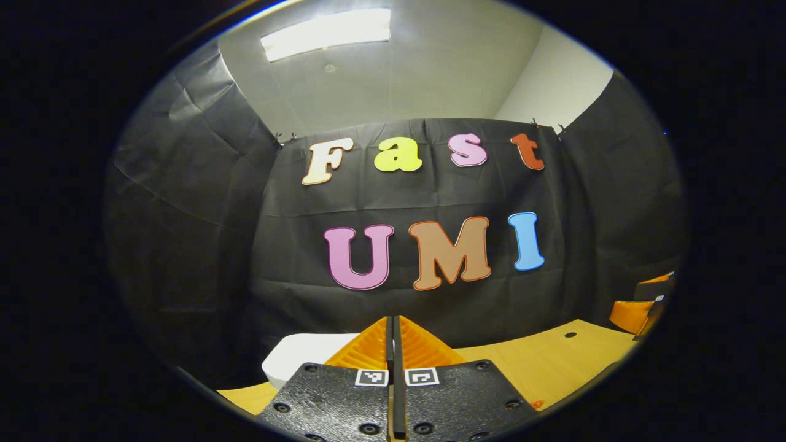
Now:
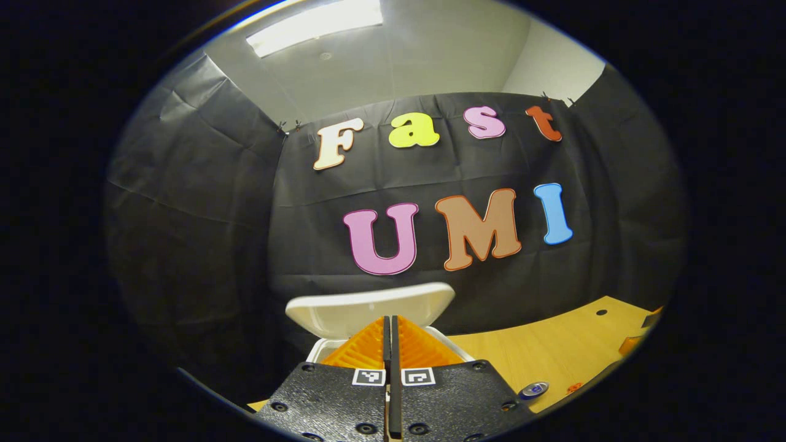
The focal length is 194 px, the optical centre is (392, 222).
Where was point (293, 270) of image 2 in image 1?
[273, 276]
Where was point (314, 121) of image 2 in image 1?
[308, 135]
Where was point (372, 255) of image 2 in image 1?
[348, 270]
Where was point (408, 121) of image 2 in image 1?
[394, 145]
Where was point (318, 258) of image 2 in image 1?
[297, 268]
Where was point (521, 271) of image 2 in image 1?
[490, 294]
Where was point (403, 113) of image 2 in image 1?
[391, 136]
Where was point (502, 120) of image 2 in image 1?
[485, 148]
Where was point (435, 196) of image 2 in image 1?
[410, 220]
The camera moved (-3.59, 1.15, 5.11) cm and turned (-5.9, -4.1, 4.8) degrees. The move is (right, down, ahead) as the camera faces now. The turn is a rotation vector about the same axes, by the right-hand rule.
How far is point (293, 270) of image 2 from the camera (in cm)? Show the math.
Match in image 1: (273, 276)
Lens distortion: too large to triangulate
Depth by eye ~ 75.7 cm
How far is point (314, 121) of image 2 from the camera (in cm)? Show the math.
Match in image 1: (308, 135)
Lens distortion: too large to triangulate
Depth by eye ~ 95.4 cm
